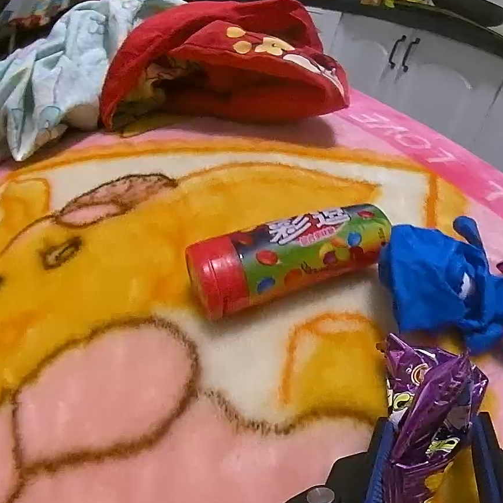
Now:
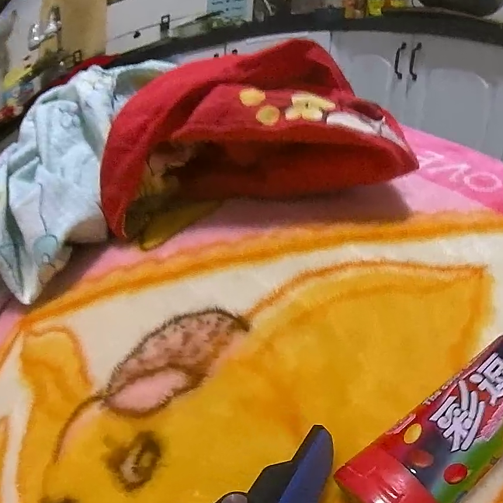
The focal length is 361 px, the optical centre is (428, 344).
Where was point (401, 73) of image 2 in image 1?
[394, 63]
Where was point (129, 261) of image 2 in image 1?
[108, 142]
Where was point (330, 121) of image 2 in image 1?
[286, 58]
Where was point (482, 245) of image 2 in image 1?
[385, 174]
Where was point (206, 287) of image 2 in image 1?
[157, 161]
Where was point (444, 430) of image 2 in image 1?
[271, 230]
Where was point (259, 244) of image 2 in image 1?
[207, 143]
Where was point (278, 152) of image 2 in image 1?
[244, 81]
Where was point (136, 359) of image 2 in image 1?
[89, 196]
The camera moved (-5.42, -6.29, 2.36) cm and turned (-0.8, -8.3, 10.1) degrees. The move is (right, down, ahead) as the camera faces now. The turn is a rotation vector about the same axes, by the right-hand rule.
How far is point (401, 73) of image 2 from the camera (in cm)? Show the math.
Same point in image 1: (394, 63)
Lens distortion: too large to triangulate
Depth by eye ≈ 88.0 cm
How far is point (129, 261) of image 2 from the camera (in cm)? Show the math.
Same point in image 1: (108, 142)
Lens distortion: too large to triangulate
Depth by eye ≈ 17.5 cm
